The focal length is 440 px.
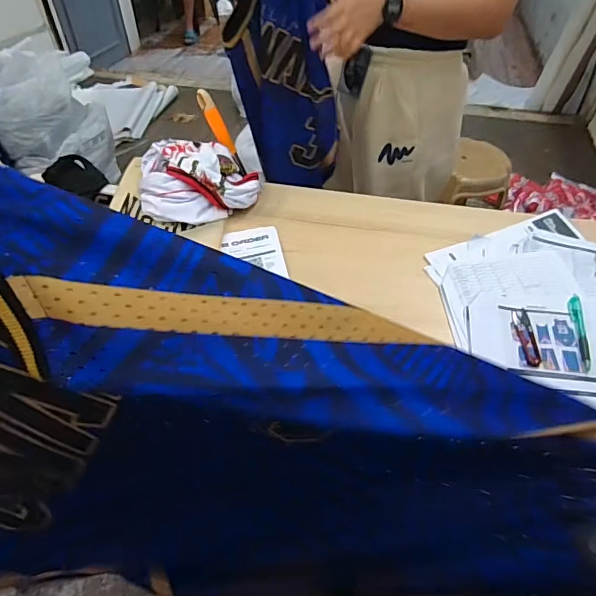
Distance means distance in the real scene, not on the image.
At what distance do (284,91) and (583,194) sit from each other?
170.7cm

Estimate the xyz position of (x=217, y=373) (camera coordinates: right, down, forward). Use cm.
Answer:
(-3.8, 3.6, 20.5)

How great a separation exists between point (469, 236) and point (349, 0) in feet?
1.445

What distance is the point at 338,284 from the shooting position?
74.7 cm

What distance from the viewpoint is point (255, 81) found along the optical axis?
83.1 centimetres

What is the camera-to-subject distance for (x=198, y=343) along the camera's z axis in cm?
20.7

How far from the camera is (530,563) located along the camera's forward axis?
1.073 ft

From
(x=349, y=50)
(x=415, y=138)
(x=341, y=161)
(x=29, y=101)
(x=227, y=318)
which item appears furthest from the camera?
(x=29, y=101)

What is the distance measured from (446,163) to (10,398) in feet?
3.290

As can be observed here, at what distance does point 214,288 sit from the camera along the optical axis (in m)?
0.216

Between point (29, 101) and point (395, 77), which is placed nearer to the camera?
point (395, 77)

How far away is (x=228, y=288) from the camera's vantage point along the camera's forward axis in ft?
0.714

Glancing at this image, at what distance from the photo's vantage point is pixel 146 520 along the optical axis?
457 mm

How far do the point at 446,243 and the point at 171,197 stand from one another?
0.505 metres

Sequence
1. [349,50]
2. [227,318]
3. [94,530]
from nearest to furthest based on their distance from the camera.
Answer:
[227,318] < [94,530] < [349,50]

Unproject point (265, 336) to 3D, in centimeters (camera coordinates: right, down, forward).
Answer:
(-1.6, 1.9, 21.7)

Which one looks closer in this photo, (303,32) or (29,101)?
(303,32)

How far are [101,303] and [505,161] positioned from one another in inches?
62.36

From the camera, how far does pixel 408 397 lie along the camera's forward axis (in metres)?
0.219

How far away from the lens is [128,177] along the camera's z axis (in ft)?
3.010

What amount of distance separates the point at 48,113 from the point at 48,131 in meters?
0.069

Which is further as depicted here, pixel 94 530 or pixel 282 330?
pixel 94 530

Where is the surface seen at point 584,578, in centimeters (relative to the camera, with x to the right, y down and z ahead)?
(20.5, 20.0, 30.7)
